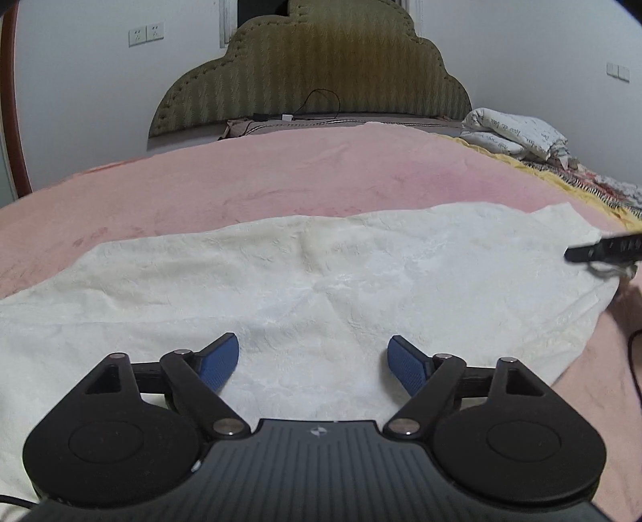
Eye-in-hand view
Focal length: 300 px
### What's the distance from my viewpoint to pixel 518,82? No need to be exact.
57in.

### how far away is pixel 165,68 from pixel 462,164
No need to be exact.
54in.

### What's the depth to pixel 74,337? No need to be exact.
5in.

